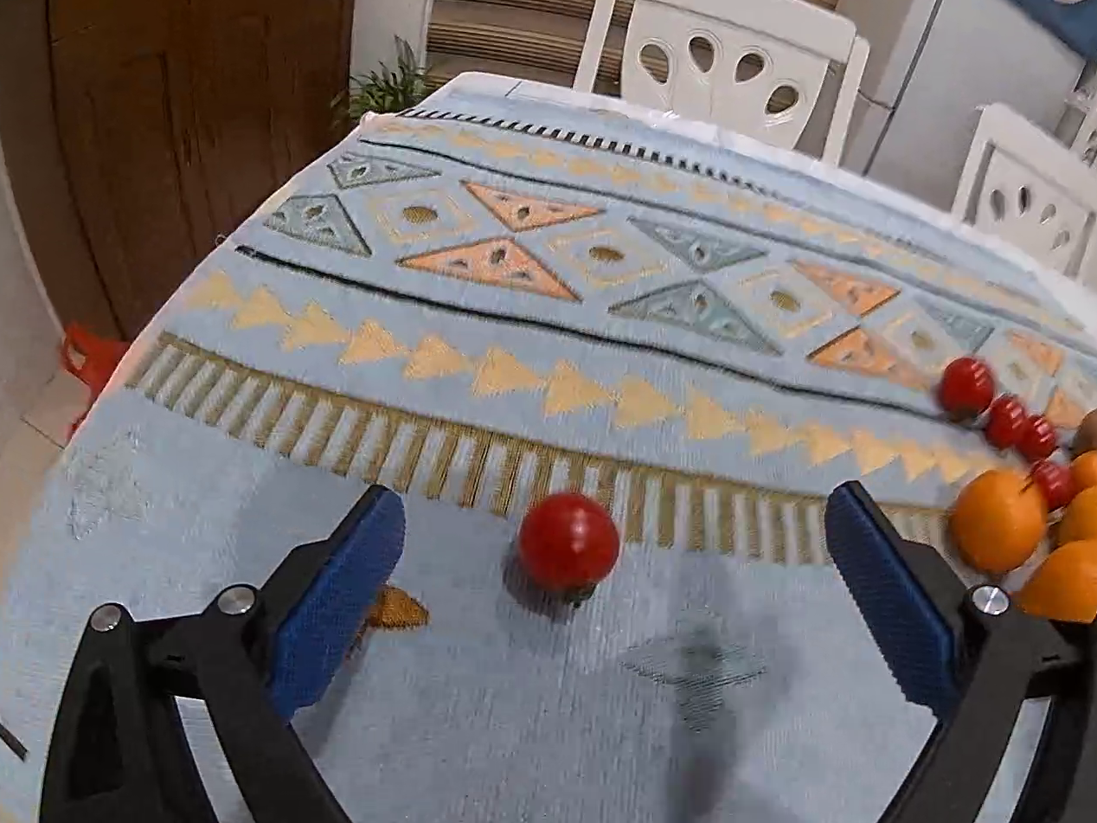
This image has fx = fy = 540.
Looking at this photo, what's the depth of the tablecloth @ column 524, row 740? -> ~10.7 cm
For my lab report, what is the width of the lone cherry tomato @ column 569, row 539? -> ~2.7 cm
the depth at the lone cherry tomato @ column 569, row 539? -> ~12.9 cm
